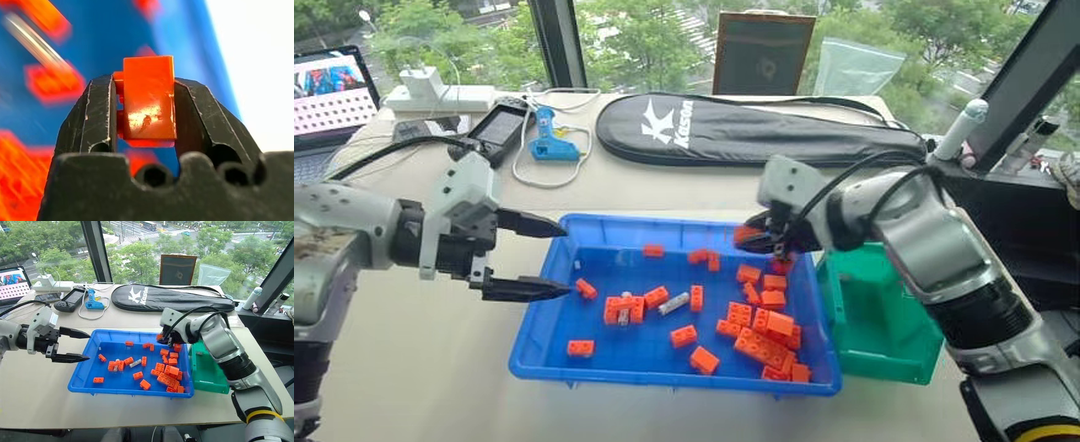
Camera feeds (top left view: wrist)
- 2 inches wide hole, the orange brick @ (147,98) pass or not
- Yes.
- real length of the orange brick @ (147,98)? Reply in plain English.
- End to end, the orange brick @ (147,98) spans about 1.3 inches.
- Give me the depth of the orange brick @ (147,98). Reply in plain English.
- Seen from the camera, the orange brick @ (147,98) lies at a depth of 4.1 inches.
